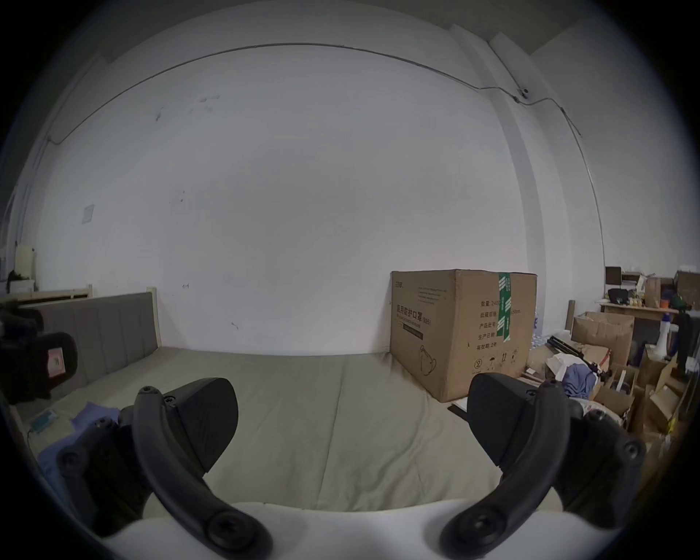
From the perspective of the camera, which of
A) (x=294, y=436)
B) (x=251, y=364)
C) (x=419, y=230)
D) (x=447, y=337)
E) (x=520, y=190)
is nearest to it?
(x=294, y=436)

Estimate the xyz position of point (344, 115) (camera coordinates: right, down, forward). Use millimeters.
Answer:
(-37, -1147, 1143)

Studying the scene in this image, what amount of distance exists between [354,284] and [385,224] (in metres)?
0.409

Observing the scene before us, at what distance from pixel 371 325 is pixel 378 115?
1457 millimetres

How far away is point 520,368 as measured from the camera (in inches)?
27.42

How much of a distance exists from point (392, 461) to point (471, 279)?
0.604 m

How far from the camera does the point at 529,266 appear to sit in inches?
59.43

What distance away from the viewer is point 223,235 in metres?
1.035

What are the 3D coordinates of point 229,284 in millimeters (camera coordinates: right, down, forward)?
(-682, 21, 1049)

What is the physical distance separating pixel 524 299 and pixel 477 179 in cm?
114.4

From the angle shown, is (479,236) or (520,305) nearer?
(520,305)

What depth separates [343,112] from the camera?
44.94 inches

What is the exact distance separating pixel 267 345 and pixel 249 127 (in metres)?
1.406

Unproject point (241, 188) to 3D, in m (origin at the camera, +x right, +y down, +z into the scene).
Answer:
(-0.639, -0.543, 1.045)

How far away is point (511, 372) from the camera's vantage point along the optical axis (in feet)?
2.247

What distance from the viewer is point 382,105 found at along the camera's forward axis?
118.6cm

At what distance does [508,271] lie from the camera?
1.439 meters

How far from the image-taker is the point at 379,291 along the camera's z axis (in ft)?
3.982

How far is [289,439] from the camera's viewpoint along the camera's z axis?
448mm

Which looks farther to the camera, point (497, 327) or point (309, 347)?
point (309, 347)

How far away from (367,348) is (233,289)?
85.5 centimetres

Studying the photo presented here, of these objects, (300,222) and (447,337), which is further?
(300,222)

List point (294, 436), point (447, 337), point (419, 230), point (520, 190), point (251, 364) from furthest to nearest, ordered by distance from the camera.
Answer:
point (520, 190) → point (419, 230) → point (251, 364) → point (447, 337) → point (294, 436)
